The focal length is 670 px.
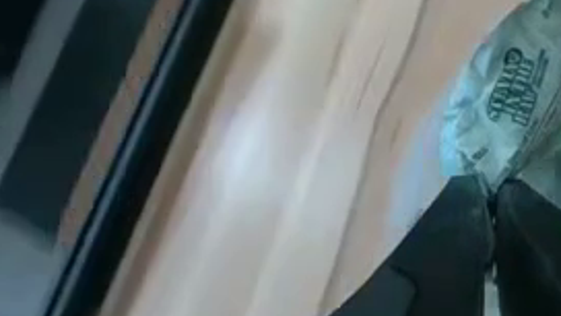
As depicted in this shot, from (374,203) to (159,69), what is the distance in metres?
0.161

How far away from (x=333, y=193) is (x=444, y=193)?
19.2 cm

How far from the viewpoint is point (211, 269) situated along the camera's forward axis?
325mm

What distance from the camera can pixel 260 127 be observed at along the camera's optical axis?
331 millimetres

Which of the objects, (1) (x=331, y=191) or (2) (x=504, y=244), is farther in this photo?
(1) (x=331, y=191)

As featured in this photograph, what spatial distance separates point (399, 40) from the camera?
0.947 ft

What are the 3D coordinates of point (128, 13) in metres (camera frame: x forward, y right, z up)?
(2.145, -0.450, 0.444)

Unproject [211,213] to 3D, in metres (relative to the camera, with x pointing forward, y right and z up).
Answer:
(0.337, -0.031, -0.026)

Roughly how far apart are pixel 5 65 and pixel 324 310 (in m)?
2.485

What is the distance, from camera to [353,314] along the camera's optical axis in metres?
0.065

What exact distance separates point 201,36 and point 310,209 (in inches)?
5.14

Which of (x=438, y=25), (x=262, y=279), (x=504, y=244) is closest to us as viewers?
(x=504, y=244)

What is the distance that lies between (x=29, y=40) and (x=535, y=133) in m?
2.600

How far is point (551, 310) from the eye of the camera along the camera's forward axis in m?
0.069

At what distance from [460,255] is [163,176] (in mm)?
305

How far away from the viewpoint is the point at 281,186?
1.022 ft

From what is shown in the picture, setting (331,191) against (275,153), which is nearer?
(331,191)

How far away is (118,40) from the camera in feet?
6.989

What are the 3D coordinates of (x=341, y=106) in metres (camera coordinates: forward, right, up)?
(0.301, 0.028, 0.023)

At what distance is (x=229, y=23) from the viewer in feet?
1.223

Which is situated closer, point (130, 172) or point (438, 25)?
point (438, 25)

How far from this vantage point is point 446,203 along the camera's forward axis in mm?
93

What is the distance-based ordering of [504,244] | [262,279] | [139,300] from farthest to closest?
1. [139,300]
2. [262,279]
3. [504,244]
